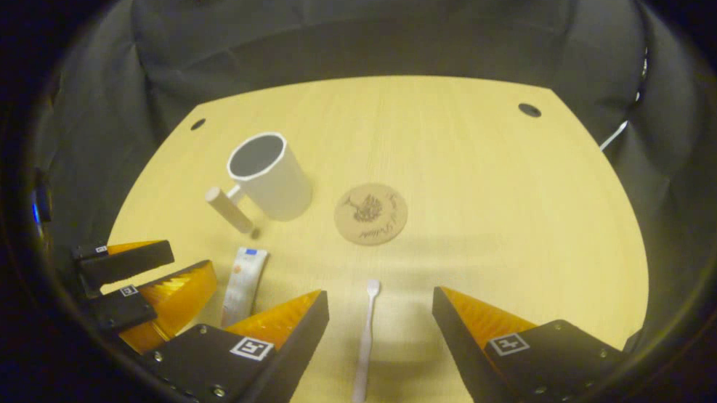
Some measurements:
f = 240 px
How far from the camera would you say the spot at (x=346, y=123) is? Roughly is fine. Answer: Approx. 0.46m.
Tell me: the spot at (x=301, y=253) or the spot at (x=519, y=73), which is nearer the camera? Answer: The spot at (x=301, y=253).
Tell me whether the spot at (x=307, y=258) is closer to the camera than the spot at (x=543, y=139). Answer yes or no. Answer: Yes.
